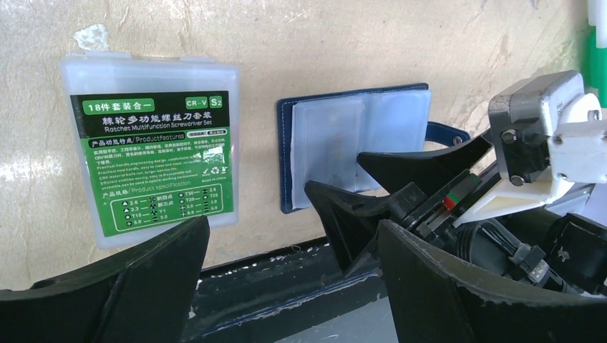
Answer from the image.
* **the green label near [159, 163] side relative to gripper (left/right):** Left
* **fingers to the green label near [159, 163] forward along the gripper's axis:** 3.8 cm
